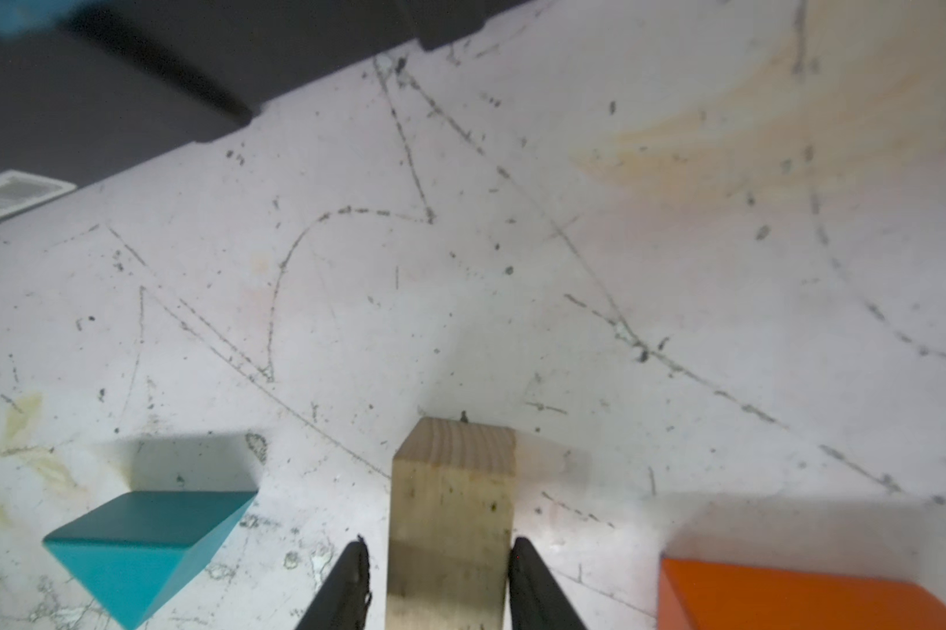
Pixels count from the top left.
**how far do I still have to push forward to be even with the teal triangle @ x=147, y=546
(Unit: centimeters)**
1.2 cm

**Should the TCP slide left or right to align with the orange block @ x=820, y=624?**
right

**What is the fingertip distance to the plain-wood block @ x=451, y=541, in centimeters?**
0.9 cm

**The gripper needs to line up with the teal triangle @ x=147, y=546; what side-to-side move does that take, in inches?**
3.2 in to the left

